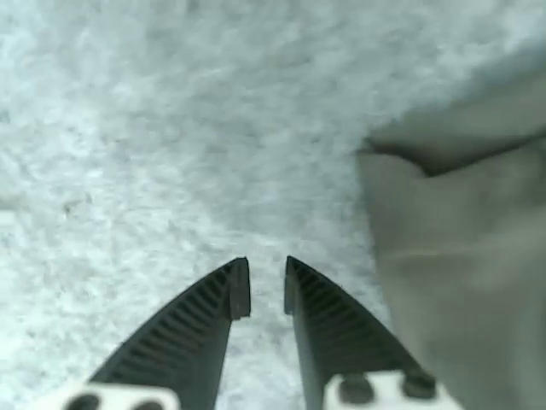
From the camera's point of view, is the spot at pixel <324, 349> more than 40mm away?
yes
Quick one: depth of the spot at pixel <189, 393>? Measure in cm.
roughly 7.9cm
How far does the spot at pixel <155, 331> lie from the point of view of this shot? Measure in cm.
roughly 9.6cm
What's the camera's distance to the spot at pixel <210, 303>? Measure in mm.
roughly 108mm
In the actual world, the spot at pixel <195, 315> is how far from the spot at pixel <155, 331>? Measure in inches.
roughly 0.4in
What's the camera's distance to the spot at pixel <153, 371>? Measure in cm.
roughly 8.4cm
